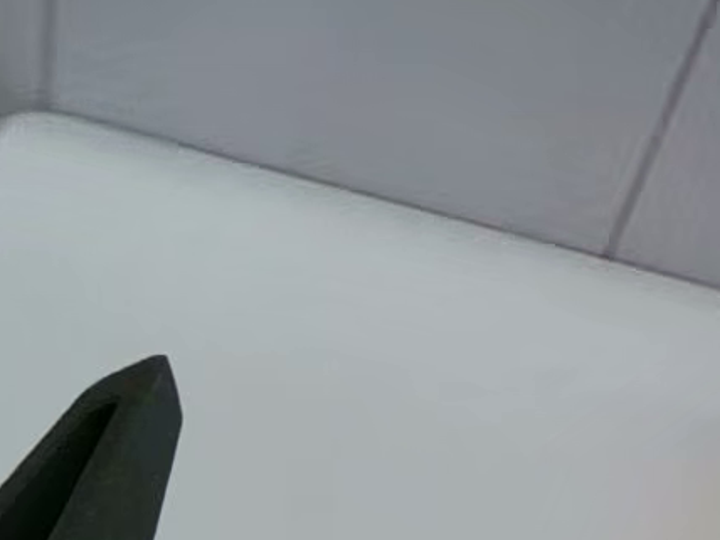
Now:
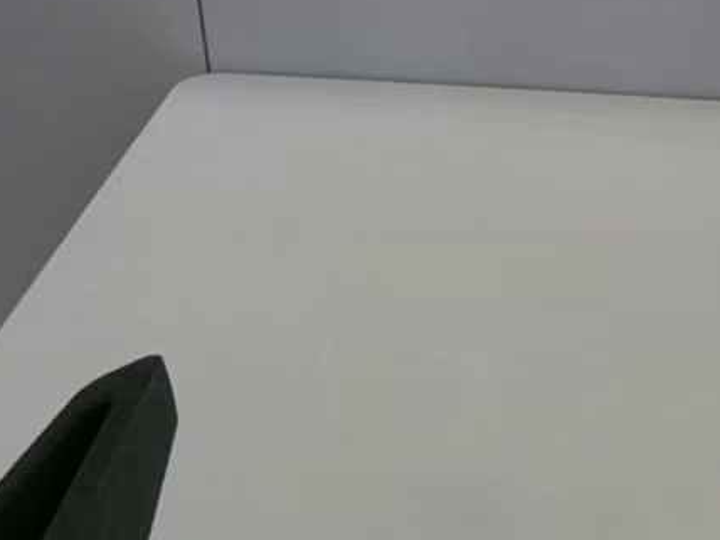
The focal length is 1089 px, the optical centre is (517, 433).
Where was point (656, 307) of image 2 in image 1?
[442, 456]
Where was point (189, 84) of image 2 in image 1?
[21, 122]
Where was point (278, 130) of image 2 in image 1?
[109, 194]
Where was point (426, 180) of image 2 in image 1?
[248, 280]
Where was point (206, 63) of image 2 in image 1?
[42, 98]
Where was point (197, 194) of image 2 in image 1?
[15, 254]
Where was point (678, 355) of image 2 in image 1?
[453, 511]
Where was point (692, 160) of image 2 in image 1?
[501, 302]
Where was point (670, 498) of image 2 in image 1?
out of view
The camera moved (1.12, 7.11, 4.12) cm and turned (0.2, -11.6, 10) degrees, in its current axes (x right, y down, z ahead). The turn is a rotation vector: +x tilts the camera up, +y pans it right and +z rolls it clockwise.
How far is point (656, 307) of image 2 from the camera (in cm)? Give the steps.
Match in image 1: (442, 456)
Lens distortion: small
Corrected for the turn = (442, 456) rotated by (-0.2, 11.6, -10) degrees = (668, 453)
Shift in y = 453 − 307 = 146 px
Pixels from centre = 453 − 433 = 20 px
Depth = (focal length × move down − pixels from centre × move ahead) / shift = (1089 × 7.11 − 20 × 4.12) / 146 = (7742.79 − 82.4) / 146 = 7660.39 / 146 = 52.5 cm
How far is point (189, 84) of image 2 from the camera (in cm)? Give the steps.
Match in image 1: (21, 122)
Lens distortion: small
Corrected for the turn = (21, 122) rotated by (-0.2, 11.6, -10) degrees = (226, 214)
Shift in y = 214 − 84 = 130 px
Pixels from centre = 214 − 433 = -219 px
Depth = (focal length × move down − pixels from centre × move ahead) / shift = (1089 × 7.11 − (-219) × 4.12) / 130 = (7742.79 − (-902.28)) / 130 = 8645.07 / 130 = 66.5 cm
